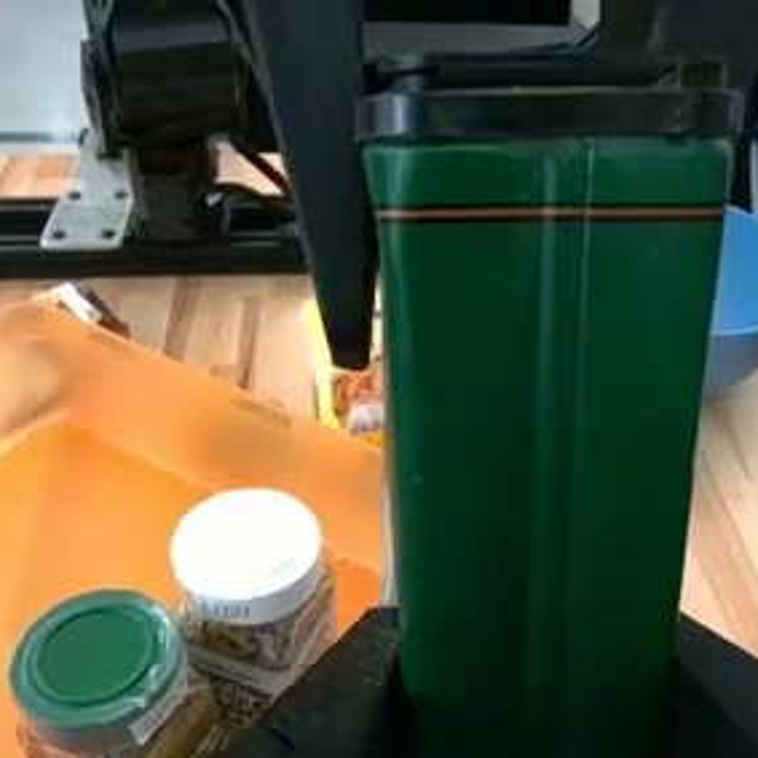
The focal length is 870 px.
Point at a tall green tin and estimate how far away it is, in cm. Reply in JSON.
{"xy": [545, 183], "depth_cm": 6.8}
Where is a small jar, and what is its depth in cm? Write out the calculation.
Location: (116, 705)
Edges: (24, 750), (187, 657)
Apparent size = sqrt((187 - 24)**2 + (750 - 657)**2) = 188 px
True size ~ 5.1 cm
Distance from the camera = focal length * true size / apparent size = 870 * 5.1 / 188 = 23.6 cm
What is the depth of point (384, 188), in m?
0.068
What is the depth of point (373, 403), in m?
0.424
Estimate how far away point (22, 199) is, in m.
0.589
